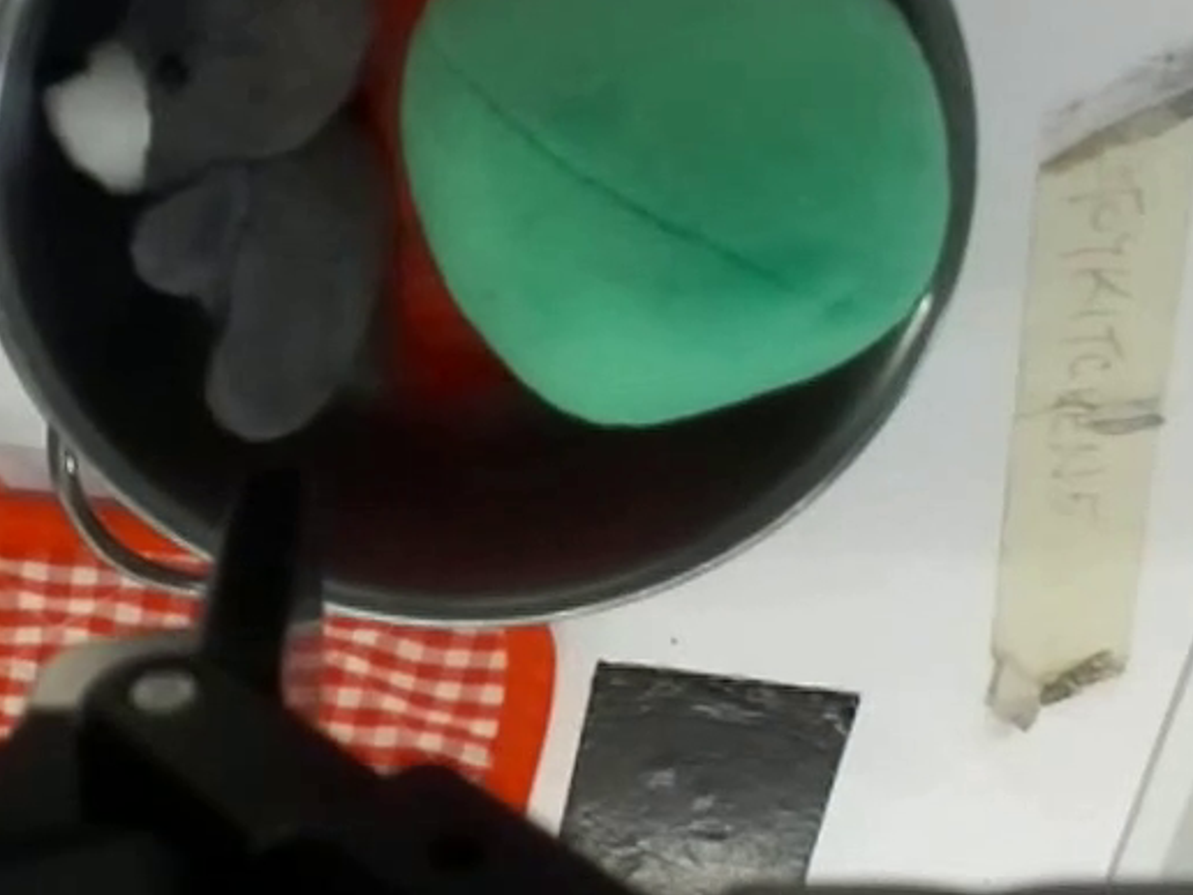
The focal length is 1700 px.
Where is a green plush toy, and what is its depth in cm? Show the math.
Position in the image: (676, 135)
Endpoints: (436, 264), (910, 27)
Apparent size = √((910 - 436)² + (264 - 27)²) = 530 px
True size ≈ 5.9 cm
Distance = focal length · true size / apparent size = 1700 · 5.9 / 530 = 18.9 cm
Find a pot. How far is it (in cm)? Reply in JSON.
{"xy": [521, 521], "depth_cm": 23.4}
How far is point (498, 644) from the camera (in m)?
0.286
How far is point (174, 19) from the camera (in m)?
0.208
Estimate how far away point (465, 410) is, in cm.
24.7
